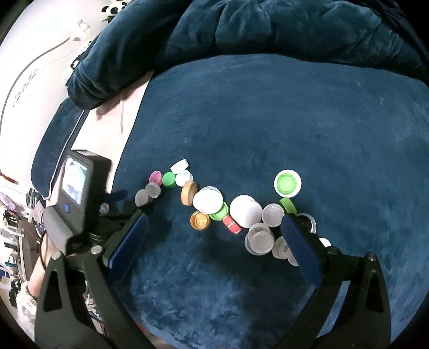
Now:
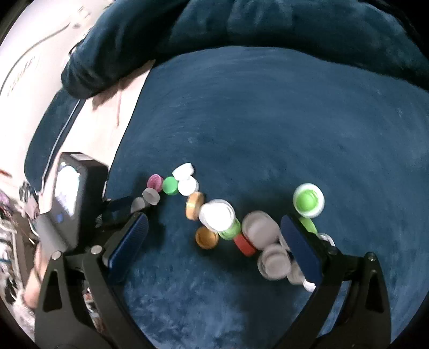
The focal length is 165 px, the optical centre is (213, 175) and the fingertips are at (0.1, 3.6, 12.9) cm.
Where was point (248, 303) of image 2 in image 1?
[239, 281]
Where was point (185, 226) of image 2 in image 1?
[182, 212]
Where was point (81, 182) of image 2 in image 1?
[88, 174]
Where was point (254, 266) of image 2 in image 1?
[241, 244]
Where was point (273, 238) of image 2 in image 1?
[256, 217]
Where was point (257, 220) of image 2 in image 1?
[243, 202]
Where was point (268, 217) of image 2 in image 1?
[252, 199]
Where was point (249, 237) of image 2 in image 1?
[236, 217]
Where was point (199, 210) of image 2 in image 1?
[193, 197]
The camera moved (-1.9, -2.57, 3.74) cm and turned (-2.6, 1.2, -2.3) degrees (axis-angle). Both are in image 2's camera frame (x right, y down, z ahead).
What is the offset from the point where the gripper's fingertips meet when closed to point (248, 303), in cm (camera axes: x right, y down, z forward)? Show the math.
Same point in image 1: (239, 281)
Lens distortion: too large to triangulate
Estimated depth ~ 15.9 cm
Right of the camera ~ 4.4 cm
Down from the camera ~ 16.2 cm
From the fingertips = (right, down, depth) - fingertips = (4.4, 16.2, 15.9) - (0.1, 3.6, 12.9) = (4.3, 12.6, 3.0) cm
Would closing now pinch that exact spot? no
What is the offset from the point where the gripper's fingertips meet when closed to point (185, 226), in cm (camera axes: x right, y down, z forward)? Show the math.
Same point in image 1: (182, 212)
Lens distortion: too large to triangulate
Estimated depth ~ 22.3 cm
Right of the camera ~ -4.0 cm
Down from the camera ~ 7.2 cm
From the fingertips = (right, down, depth) - fingertips = (-4.0, 7.2, 22.3) - (0.1, 3.6, 12.9) = (-4.1, 3.6, 9.4) cm
Would closing now pinch that exact spot? no
